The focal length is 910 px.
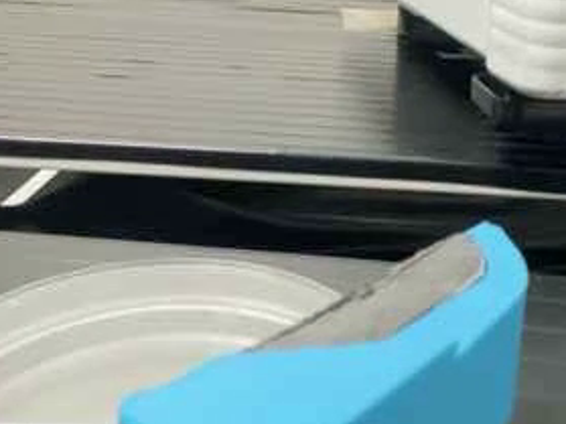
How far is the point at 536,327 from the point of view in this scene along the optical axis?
225 mm

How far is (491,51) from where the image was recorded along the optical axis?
0.969ft

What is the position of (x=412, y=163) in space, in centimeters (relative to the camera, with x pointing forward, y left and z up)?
(35.1, -5.0, 1.9)

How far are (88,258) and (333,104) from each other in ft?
0.610

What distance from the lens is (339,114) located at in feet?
1.342

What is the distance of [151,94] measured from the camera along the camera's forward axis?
43.5 centimetres

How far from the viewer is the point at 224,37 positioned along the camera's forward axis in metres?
0.569

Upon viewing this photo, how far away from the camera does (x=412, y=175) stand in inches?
13.86

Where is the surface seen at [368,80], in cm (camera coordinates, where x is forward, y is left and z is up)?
(47.3, -4.4, 6.9)

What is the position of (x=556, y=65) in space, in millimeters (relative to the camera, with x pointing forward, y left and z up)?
(267, -82, 44)

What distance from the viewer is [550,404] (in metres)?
0.194

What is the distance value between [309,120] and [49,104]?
115mm

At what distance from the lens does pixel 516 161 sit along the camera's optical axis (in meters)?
0.354

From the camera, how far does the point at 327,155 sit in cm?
35.4
